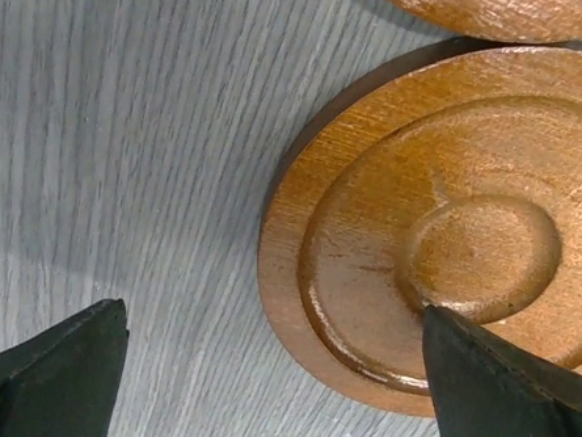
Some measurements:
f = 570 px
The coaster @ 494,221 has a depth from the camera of 13.7 centimetres.
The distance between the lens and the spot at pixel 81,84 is 12.7 centimetres.
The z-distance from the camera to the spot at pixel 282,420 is 18.7 centimetres.
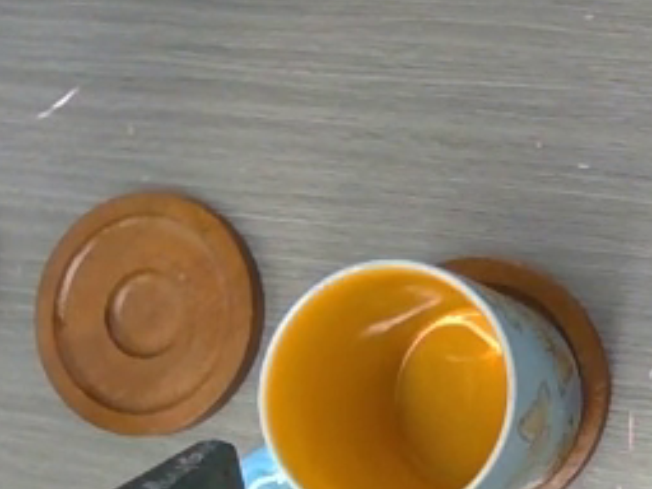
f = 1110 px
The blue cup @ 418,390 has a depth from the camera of 44.9 centimetres.
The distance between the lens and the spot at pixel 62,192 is 55.7 centimetres.
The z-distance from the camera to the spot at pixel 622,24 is 45.8 centimetres.
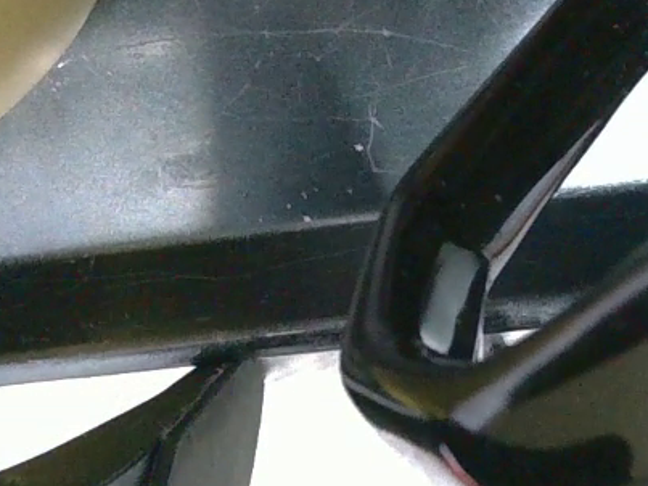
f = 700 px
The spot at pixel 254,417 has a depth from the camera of 14.0 centimetres.
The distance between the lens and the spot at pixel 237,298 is 14.7 centimetres.
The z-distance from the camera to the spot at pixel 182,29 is 13.2 centimetres.
